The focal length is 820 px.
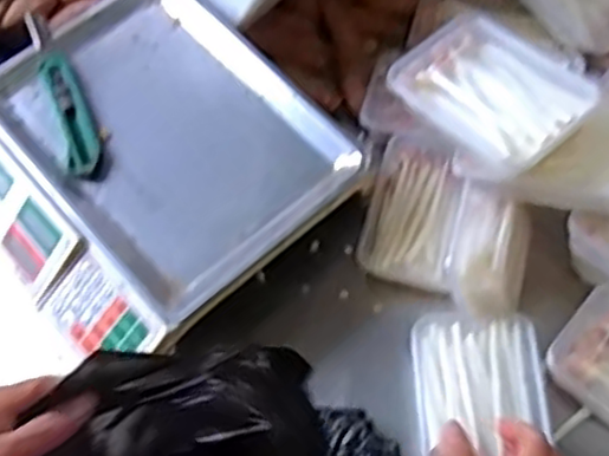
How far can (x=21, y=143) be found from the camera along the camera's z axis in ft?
2.638

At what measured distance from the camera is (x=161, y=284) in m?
0.729

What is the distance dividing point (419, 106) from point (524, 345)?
23.4 cm

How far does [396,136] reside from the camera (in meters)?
0.846

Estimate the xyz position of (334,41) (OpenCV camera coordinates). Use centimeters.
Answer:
(3.4, -20.7, 91.1)

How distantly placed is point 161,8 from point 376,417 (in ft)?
1.533

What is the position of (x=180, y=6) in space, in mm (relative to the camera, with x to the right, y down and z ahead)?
(-128, -230, 853)

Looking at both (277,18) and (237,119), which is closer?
(237,119)

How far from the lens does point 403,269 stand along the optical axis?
0.785 meters

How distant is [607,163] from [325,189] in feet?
0.807

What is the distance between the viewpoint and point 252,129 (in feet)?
2.602

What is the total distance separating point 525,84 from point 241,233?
0.281 meters

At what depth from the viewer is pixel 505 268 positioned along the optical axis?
73.6cm

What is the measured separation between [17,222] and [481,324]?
45.0 centimetres

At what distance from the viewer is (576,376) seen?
71.0 cm

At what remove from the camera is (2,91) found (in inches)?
31.69

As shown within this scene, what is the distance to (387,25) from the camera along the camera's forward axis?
93.9cm

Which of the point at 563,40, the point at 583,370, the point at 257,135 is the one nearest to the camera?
the point at 583,370

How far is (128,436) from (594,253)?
0.441 m

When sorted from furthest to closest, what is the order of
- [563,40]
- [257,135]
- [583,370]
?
[563,40] → [257,135] → [583,370]

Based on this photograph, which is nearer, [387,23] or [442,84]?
[442,84]

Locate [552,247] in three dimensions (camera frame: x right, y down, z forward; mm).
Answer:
(261, 20, 857)

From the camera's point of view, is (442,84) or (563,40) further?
(563,40)
